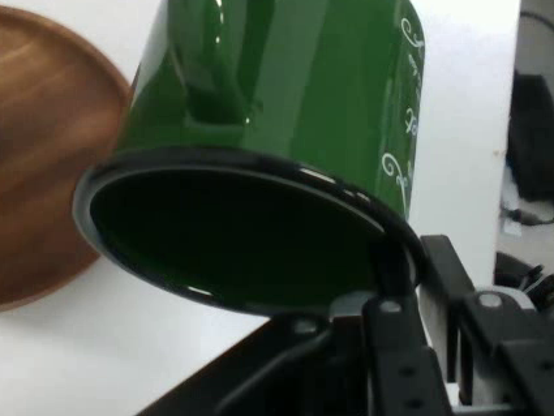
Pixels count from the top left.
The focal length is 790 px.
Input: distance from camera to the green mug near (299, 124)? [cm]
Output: 16.8 centimeters
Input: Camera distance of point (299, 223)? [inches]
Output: 9.1 inches
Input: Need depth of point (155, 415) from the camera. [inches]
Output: 4.7 inches
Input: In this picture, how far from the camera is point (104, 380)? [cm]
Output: 31.8 centimeters
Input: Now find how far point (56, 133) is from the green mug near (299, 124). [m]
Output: 0.214 meters
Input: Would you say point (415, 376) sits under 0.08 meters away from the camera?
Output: no
